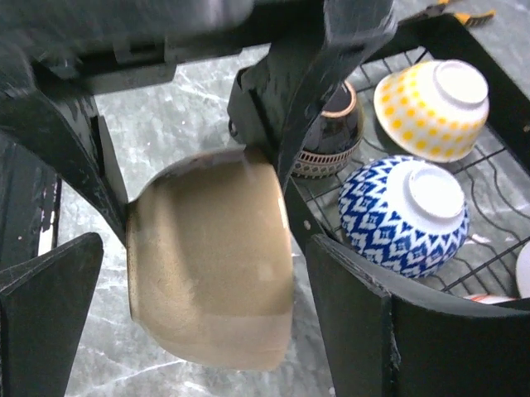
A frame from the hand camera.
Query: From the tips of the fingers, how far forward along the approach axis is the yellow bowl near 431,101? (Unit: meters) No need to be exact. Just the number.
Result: 0.22
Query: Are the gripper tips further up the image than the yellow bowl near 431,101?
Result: no
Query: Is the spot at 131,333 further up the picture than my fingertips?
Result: no
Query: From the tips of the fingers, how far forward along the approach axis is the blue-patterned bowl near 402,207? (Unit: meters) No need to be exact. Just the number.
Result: 0.10
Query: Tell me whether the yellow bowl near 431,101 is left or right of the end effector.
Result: right
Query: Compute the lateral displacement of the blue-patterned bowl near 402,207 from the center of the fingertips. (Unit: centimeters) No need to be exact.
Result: 15 to the right
